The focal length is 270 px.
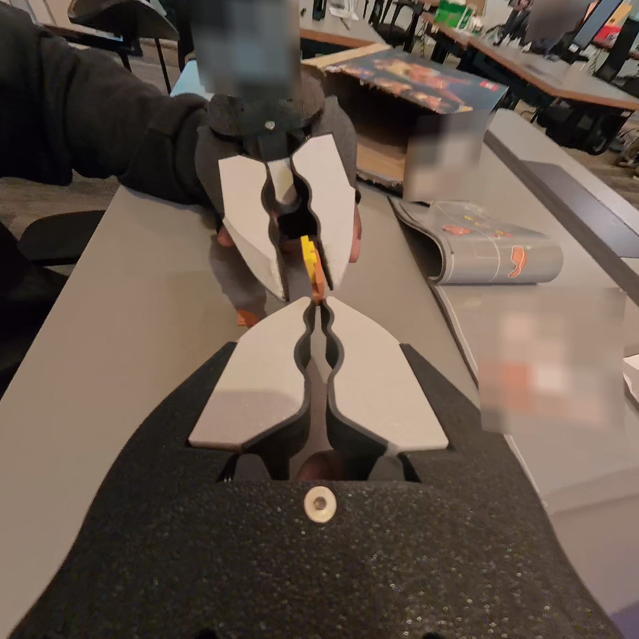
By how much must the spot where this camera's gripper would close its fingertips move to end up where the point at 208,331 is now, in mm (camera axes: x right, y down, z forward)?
(-86, 19, 63)

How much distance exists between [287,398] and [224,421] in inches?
0.67

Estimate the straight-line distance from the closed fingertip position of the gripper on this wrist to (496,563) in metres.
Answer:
0.116

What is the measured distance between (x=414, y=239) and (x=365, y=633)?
1.062 ft

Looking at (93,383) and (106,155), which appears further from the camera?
(106,155)

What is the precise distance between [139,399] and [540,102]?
2.738m

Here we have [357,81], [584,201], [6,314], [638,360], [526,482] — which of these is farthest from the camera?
[357,81]

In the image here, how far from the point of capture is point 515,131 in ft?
1.909

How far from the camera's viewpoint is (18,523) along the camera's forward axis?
132mm

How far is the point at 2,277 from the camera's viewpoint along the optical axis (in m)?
0.206

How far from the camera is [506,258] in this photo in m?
0.254

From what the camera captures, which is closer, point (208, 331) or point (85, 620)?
point (85, 620)

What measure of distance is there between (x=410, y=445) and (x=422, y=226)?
26.7 cm

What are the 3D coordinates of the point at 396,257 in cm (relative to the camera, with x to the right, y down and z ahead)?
(8.3, -6.7, 28.9)

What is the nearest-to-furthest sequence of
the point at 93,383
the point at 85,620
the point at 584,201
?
the point at 85,620
the point at 93,383
the point at 584,201

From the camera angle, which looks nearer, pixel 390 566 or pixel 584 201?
pixel 390 566

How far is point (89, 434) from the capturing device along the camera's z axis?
0.157 m

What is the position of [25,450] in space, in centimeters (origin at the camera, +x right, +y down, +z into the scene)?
(-16.3, 7.3, 14.9)

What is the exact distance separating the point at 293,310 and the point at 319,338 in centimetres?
10.6

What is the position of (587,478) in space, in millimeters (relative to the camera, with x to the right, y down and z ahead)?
(184, 109, 185)

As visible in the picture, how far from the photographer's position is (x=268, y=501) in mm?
50

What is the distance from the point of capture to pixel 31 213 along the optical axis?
4.313 ft

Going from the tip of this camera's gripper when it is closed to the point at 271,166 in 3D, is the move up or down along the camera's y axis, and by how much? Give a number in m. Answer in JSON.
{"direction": "up", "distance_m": 0.091}

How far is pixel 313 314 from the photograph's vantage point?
4.77 inches

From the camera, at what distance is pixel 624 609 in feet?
0.486

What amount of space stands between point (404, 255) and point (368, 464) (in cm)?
25.8

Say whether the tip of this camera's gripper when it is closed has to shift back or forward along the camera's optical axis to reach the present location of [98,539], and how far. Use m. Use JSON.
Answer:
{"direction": "back", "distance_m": 0.096}
